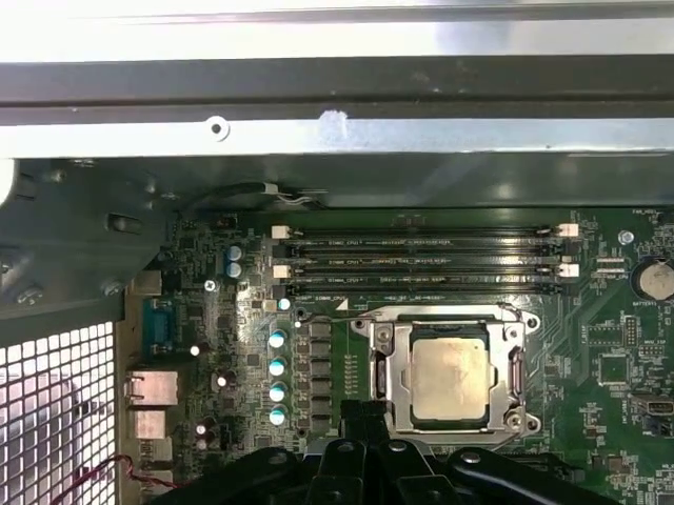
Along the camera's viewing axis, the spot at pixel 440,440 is 22.3 cm out.
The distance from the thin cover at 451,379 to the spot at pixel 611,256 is 11.1 cm.
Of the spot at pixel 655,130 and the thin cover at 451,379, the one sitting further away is the thin cover at 451,379.
